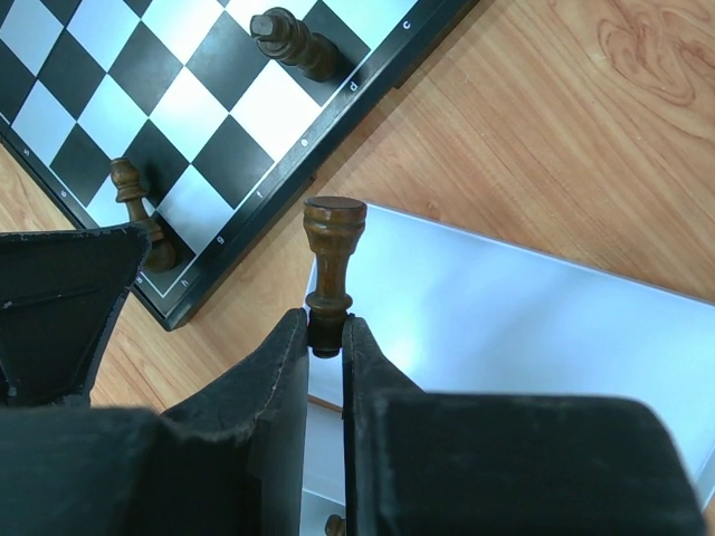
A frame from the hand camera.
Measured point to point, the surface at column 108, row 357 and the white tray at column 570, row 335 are 257 millimeters apart.
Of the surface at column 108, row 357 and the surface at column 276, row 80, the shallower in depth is the surface at column 276, row 80.
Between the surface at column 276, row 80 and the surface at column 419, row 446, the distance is 204 millimeters.
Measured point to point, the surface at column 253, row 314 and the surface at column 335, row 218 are 141 millimeters apart.
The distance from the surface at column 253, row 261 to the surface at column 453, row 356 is 111 millimeters.
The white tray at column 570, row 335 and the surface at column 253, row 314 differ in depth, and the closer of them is the white tray at column 570, row 335.
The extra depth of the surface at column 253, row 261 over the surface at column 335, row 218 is 121 millimeters.
